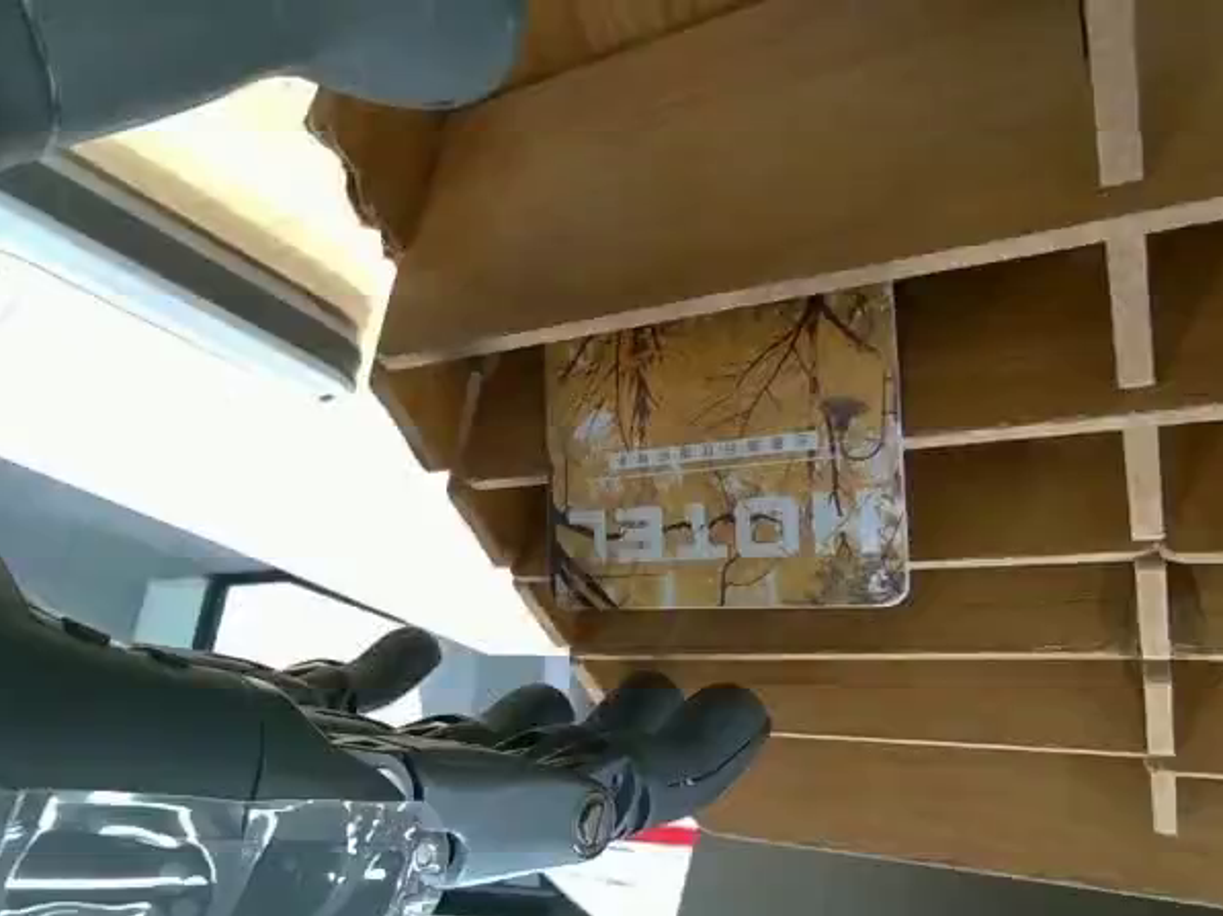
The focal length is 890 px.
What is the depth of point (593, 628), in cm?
17.7
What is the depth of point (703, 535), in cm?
12.5
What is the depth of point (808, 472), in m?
0.118
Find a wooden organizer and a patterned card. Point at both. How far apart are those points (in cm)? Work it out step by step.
Wooden organizer: pixel (1107, 179), depth ≈ 8.7 cm
Patterned card: pixel (726, 445), depth ≈ 12.4 cm
Difference across the image ≈ 3.9 cm
Depth difference = 12.4 - 8.7 = 3.7 cm
Total distance = sqrt(difference across the image^2 + depth difference^2) = sqrt(3.9^2 + 3.7^2) = 5.4 cm
